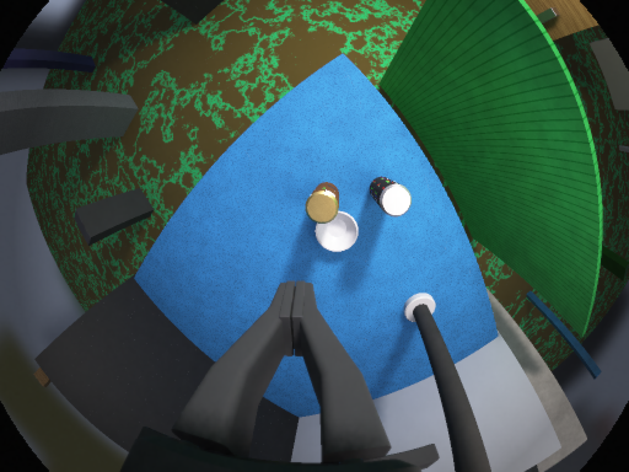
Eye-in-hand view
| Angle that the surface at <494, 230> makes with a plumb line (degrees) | 0 |
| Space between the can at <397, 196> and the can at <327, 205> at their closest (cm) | 6 |
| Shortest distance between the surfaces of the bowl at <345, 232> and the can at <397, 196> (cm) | 6 |
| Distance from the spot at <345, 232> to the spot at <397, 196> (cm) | 19 |
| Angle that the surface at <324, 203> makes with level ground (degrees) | 1 |
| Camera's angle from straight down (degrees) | 21 |
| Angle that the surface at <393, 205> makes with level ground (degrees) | 1 |
